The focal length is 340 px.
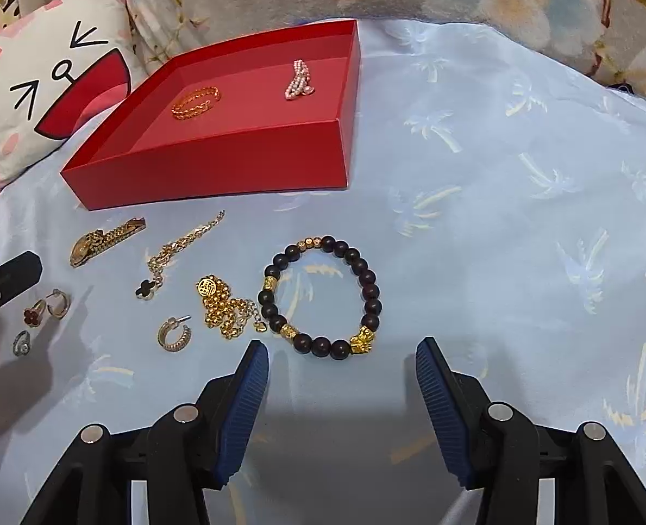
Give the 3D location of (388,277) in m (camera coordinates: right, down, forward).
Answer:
(0.032, 0.007, 0.162)

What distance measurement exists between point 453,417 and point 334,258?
4.38 inches

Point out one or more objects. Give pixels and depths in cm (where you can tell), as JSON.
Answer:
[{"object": "dark bead bracelet", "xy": [320, 295]}, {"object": "red tray", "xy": [214, 179], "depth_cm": 21.3}, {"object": "gold bead chain", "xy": [226, 305]}]

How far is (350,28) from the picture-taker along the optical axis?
0.311 metres

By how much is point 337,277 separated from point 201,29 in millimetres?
496

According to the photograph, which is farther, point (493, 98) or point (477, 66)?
point (477, 66)

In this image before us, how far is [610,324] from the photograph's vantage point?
0.395 feet

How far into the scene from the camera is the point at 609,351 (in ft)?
0.361

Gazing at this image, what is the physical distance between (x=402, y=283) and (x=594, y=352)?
0.335 ft

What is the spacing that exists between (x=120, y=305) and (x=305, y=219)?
4.88 inches

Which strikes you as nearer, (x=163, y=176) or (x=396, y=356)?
(x=396, y=356)

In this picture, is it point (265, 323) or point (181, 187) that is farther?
point (181, 187)

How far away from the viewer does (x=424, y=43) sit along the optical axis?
0.986 feet

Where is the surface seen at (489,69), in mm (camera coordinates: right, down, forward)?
(151, -180, 246)

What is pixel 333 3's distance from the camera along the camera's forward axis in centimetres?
33.2

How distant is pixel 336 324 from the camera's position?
149mm

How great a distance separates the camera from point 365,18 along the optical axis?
33.3 centimetres

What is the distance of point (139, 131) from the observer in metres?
0.315
